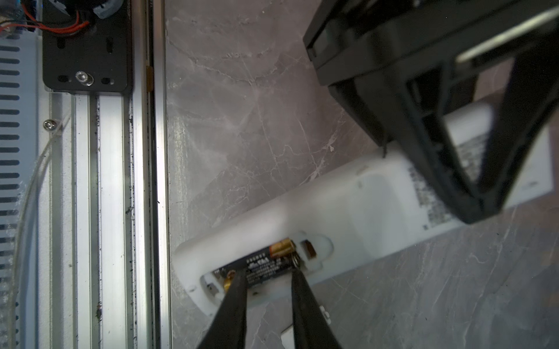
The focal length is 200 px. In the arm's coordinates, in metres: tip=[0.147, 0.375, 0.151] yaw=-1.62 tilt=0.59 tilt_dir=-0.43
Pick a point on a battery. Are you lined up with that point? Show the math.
Battery: at (261, 265)
Where the gripper would land: (266, 273)
Error right in the picture: about -0.003 m
Error up in the picture: about 0.005 m
Picture right, in the arm's axes = (cos(yaw), sin(yaw)) = (cos(-1.62), sin(-1.62)) = (-0.049, -0.999)
Picture up, in the arm's axes = (-sin(yaw), cos(yaw)) = (0.999, -0.049)
Move = error right * picture right + error up * picture up = -0.003 * (-0.049, -0.999) + 0.005 * (0.999, -0.049) = (0.005, 0.003) m
New position = tip + move = (0.147, 0.375) + (0.005, 0.003) = (0.152, 0.378) m
Distance to move = sqrt(0.005^2 + 0.003^2) = 0.006 m
Lined up (within 0.02 m)? 0.006 < 0.02, so yes
